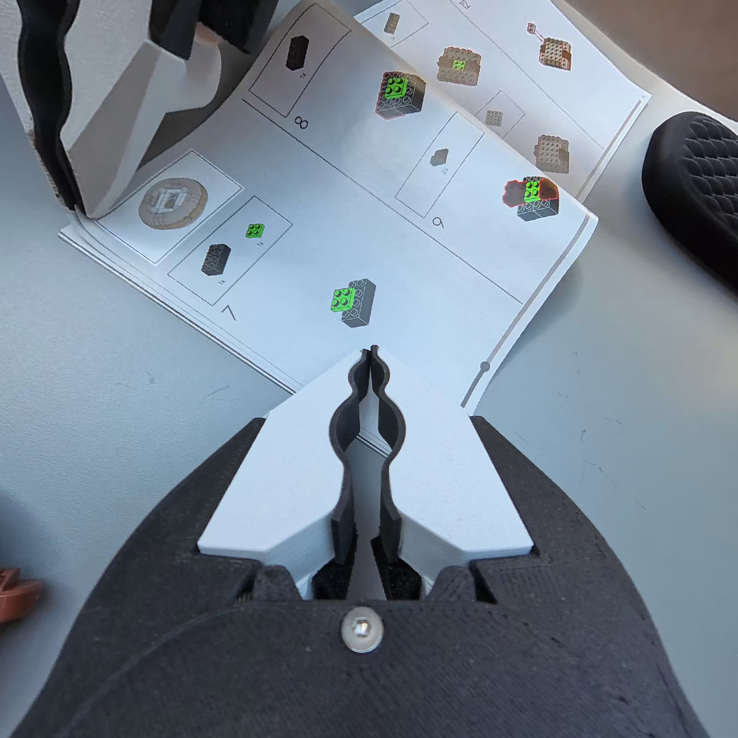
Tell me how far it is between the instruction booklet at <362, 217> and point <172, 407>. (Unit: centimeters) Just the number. 11.9
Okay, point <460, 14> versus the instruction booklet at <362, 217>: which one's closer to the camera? instruction booklet at <362, 217>
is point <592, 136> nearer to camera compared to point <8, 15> No
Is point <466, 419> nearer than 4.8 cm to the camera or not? No
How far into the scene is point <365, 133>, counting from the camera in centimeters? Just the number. 18.1
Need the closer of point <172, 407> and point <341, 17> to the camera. point <172, 407>
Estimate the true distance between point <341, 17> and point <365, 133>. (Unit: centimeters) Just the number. 5.9
